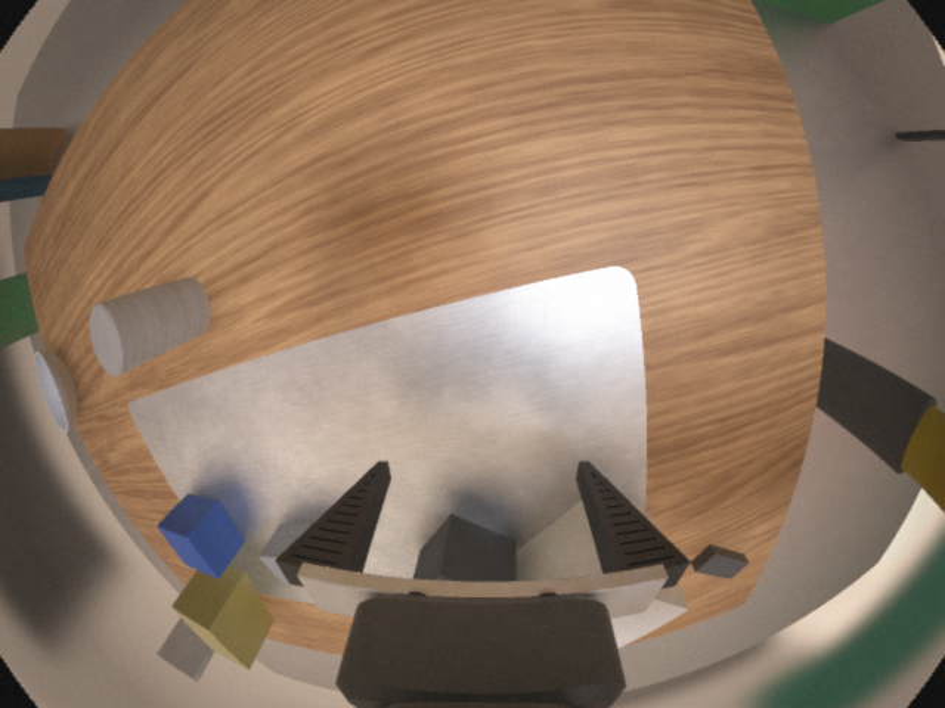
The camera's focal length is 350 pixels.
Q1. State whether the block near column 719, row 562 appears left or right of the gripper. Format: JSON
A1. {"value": "right"}

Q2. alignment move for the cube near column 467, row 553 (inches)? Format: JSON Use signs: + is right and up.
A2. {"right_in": -0.3, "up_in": -2.6}

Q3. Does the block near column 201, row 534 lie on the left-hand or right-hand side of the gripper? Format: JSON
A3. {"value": "left"}

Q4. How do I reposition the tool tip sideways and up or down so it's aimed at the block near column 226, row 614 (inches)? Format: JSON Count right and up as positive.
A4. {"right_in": -9.6, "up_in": -8.5}

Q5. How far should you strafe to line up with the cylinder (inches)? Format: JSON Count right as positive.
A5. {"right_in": -6.2}

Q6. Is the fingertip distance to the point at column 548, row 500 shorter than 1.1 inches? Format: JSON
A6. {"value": false}

